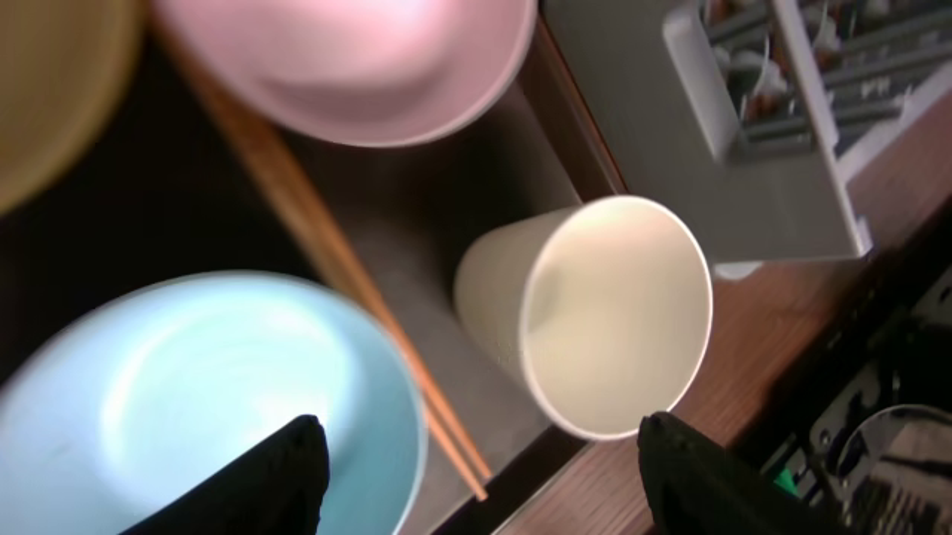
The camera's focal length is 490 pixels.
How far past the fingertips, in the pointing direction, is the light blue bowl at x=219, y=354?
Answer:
approximately 7.6cm
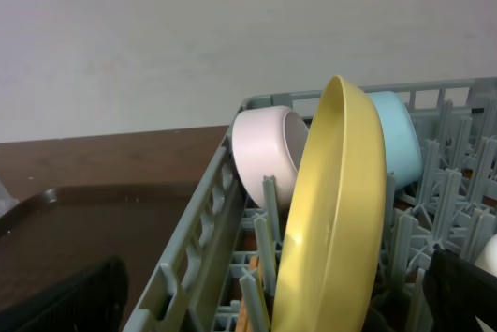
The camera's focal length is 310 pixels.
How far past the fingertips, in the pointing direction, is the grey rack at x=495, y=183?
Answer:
approximately 23.5cm
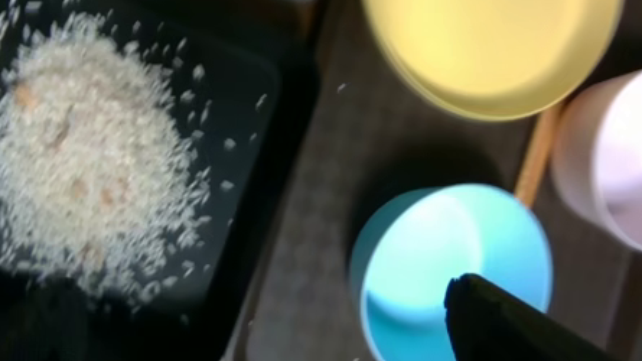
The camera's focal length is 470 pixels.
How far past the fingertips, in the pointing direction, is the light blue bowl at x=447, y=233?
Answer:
approximately 17.8cm
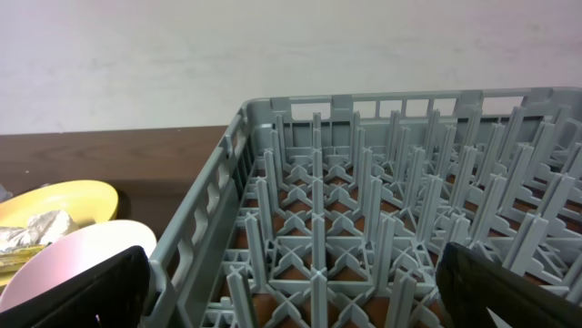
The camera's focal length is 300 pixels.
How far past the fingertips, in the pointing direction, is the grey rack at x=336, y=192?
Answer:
approximately 25.7cm
